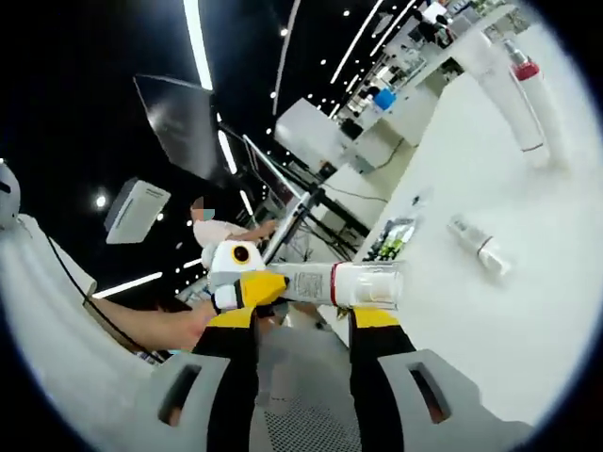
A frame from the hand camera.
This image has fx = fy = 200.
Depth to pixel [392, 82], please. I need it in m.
4.028 m
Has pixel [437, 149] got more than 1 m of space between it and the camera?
No
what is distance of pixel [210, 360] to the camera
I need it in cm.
5.4 cm
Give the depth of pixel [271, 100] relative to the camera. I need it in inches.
145.8 in
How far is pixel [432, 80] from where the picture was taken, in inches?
75.8 in
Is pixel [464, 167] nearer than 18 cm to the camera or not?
No
